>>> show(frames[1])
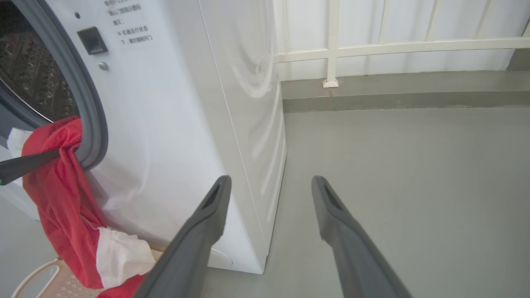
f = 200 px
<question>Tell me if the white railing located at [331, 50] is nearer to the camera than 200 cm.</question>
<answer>Yep.</answer>
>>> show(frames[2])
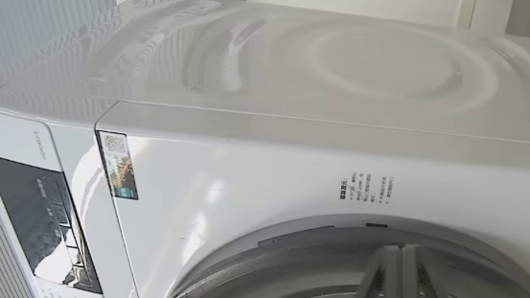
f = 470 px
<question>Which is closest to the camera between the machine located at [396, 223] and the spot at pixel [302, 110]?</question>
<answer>The machine located at [396, 223].</answer>
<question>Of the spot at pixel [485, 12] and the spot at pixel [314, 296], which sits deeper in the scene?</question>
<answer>The spot at pixel [485, 12].</answer>
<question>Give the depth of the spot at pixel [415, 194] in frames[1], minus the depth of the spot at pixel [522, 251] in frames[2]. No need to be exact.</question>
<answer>16 cm.</answer>
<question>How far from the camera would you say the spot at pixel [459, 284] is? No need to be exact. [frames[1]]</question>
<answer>39 cm.</answer>
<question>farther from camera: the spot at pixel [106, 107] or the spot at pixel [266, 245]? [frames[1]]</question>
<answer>The spot at pixel [266, 245].</answer>
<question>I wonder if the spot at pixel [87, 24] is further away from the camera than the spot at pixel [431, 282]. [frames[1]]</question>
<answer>Nope.</answer>
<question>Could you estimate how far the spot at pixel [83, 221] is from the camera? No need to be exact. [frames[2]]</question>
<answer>52 cm.</answer>
